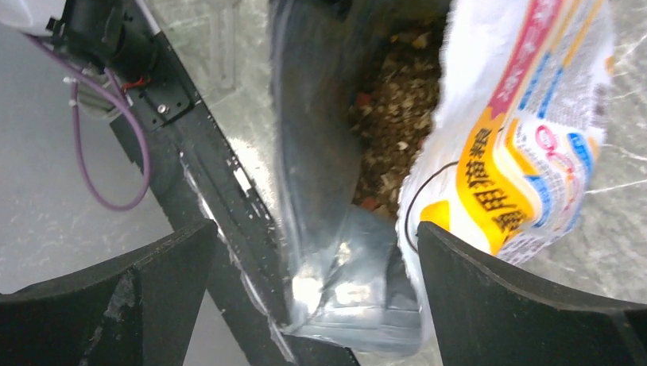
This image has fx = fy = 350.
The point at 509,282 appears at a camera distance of 7.9 centimeters.
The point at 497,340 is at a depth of 7.7 centimeters.
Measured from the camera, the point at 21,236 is 47.9 centimeters away.
